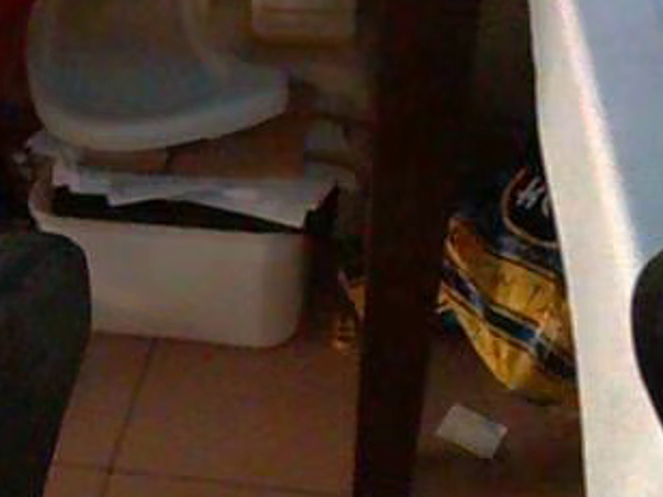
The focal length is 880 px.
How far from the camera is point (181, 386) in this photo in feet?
3.334

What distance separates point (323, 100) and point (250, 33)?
5.13 inches

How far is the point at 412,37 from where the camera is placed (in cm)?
53.4

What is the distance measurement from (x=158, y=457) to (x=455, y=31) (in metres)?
0.608

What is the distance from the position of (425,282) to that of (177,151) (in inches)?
14.04

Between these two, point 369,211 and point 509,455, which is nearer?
point 369,211

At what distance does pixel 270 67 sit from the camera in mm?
987

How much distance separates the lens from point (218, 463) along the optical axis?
37.16 inches

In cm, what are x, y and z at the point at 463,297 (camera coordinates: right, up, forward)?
(13.7, -5.0, 91.9)

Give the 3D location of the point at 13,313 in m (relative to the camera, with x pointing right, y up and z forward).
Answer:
(-0.028, -0.006, 0.078)

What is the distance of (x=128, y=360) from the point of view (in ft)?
3.421

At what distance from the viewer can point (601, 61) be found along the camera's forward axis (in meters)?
0.251

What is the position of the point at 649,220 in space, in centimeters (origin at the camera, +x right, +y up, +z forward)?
(7.0, 0.6, 19.7)

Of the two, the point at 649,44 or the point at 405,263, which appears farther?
the point at 405,263

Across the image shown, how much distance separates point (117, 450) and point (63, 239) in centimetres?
91.1

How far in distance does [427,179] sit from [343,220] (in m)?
0.342

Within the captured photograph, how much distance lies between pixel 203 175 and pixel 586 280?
72.9cm

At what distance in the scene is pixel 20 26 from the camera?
1.073 meters

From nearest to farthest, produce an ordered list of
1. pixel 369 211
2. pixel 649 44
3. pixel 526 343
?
pixel 649 44
pixel 369 211
pixel 526 343

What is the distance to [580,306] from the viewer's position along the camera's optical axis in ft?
0.677

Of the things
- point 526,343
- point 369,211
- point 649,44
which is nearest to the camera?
point 649,44

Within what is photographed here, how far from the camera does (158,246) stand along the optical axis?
0.936 metres
